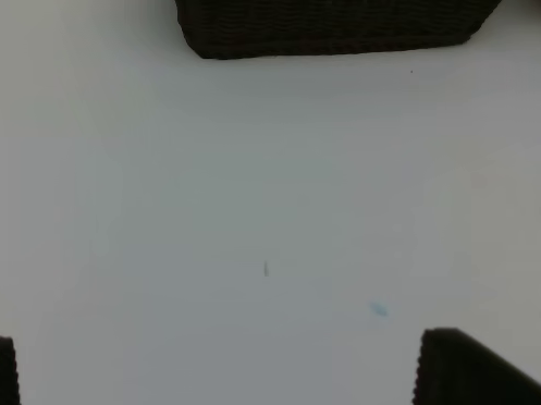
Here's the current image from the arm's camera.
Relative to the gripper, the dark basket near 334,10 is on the right.
